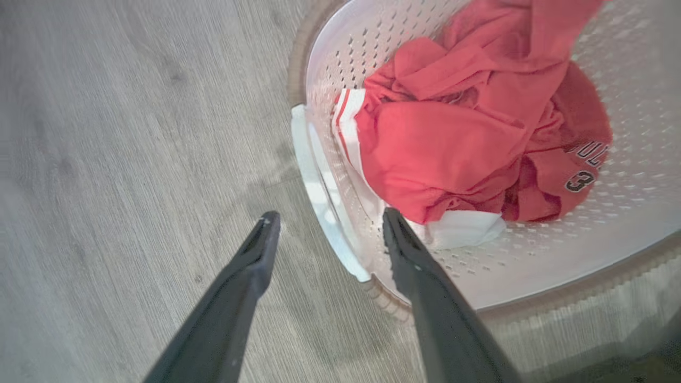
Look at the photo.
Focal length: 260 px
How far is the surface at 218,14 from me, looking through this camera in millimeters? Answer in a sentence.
The image puts the surface at 218,14 at a depth of 318 mm.

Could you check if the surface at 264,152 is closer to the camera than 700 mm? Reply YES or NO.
YES

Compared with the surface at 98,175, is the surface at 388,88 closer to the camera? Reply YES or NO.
YES

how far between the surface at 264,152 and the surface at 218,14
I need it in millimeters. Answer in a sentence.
In the real scene, the surface at 264,152 and the surface at 218,14 are separated by 181 mm, point to point.

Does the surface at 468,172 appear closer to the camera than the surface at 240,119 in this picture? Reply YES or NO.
YES

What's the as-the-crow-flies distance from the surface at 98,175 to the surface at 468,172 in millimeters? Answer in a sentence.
Between the surface at 98,175 and the surface at 468,172, the distance is 458 mm.

